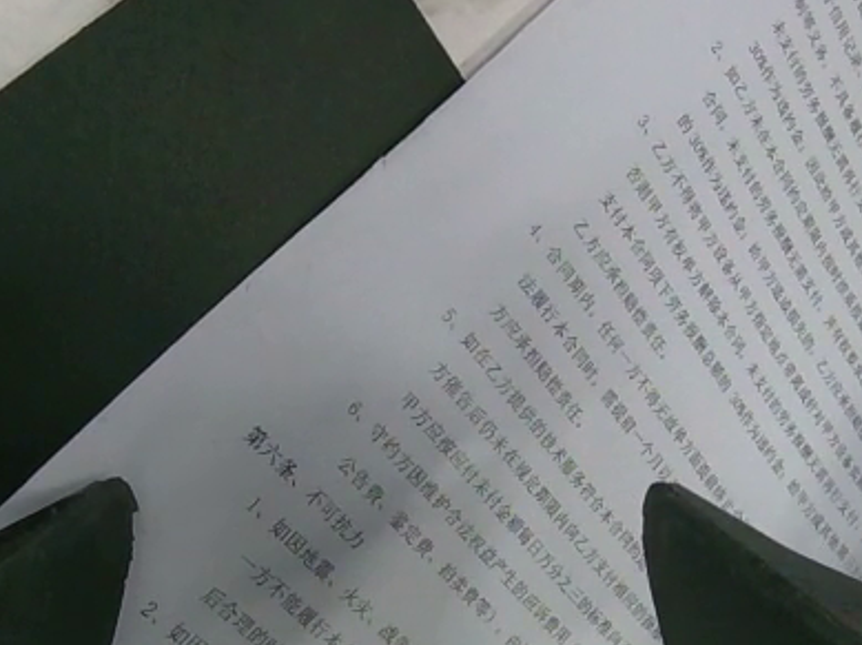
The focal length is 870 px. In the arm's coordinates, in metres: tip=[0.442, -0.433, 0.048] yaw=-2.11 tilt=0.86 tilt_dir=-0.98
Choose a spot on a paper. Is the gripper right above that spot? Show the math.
Paper: at (739, 238)
Going straight down, the gripper lands at: (336, 475)
Gap right in the image ≈ 0.100 m
Gap up in the image ≈ 0.048 m
Image right, in the arm's axes = (cos(yaw), sin(yaw)) = (cos(-2.11), sin(-2.11)) = (-0.513, -0.858)
Image up, in the arm's axes = (-sin(yaw), cos(yaw)) = (0.858, -0.513)
Move = gap right · image right + gap up · image up = 0.100 · (-0.513, -0.858) + 0.048 · (0.858, -0.513) = (-0.010, -0.110) m
Target = tip + move = (0.442, -0.433) + (-0.010, -0.110) = (0.432, -0.543) m
Length of the move = √((-0.010)² + (-0.110)²) = 0.110 m
Lined up (within 0.02 m)? 0.110 ≥ 0.02, so no
